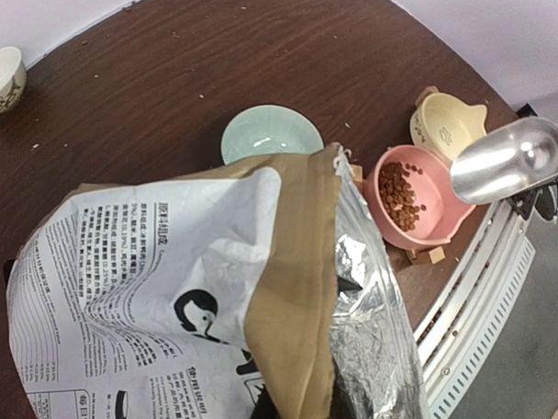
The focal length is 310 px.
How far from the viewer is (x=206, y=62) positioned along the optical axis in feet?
1.38

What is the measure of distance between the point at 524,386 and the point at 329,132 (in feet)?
1.65

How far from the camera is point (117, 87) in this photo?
1.268ft

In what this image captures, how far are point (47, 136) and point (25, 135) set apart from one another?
0.05 m

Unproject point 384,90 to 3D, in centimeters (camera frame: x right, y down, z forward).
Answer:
(16.8, -19.3, 45.5)

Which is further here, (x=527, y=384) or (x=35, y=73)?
(x=35, y=73)

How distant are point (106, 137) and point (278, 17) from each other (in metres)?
0.35

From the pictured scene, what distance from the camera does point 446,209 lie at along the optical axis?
0.36 metres

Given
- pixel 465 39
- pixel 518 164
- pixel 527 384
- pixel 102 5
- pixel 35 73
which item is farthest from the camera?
pixel 465 39

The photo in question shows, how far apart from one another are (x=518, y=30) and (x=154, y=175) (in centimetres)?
72.8

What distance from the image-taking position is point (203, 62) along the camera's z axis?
1.380ft

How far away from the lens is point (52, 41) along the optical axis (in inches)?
15.76

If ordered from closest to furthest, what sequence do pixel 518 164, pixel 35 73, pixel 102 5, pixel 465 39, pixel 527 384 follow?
pixel 518 164
pixel 527 384
pixel 35 73
pixel 102 5
pixel 465 39

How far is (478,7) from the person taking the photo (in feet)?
1.54

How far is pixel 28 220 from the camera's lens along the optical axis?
0.31 metres

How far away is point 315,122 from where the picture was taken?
0.41 m

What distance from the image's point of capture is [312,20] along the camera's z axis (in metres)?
0.49

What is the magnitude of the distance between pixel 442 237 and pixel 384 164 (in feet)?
0.37

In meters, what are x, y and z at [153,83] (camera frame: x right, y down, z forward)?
(-0.180, -0.182, 0.396)

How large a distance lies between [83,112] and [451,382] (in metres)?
0.62

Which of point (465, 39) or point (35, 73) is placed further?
point (465, 39)

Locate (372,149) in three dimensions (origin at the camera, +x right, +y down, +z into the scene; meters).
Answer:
(0.129, -0.084, 0.411)

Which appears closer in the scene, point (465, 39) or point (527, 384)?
point (527, 384)
